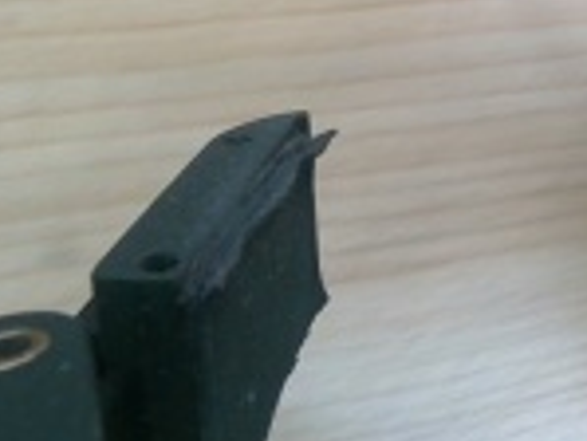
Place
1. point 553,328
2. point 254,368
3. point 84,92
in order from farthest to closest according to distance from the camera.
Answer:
point 84,92
point 553,328
point 254,368

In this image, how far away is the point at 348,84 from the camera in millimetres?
174

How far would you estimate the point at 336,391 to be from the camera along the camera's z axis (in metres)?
0.144

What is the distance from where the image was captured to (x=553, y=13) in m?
0.187

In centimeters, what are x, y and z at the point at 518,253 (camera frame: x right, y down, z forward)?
(4.2, 0.7, 15.6)

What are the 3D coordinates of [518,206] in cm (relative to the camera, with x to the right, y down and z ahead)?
(4.3, -0.2, 16.1)

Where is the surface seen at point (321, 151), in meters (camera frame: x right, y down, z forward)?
(0.006, -0.013, 0.163)

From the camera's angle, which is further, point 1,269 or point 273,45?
point 273,45

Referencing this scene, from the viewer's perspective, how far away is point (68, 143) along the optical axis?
0.165m

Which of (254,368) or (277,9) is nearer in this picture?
(254,368)

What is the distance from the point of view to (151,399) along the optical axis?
0.075 m

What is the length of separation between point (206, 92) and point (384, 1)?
45mm

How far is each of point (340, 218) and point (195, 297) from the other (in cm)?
8.9

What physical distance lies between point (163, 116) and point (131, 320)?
3.95 inches

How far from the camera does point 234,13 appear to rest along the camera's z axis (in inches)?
7.15

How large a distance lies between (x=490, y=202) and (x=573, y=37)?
0.051 metres

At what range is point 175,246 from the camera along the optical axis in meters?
0.076

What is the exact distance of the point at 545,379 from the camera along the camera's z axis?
0.475 ft

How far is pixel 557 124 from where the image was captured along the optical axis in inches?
6.74

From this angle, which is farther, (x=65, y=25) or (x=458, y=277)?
(x=65, y=25)

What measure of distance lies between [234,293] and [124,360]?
1.0 centimetres

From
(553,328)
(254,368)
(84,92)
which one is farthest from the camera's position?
(84,92)
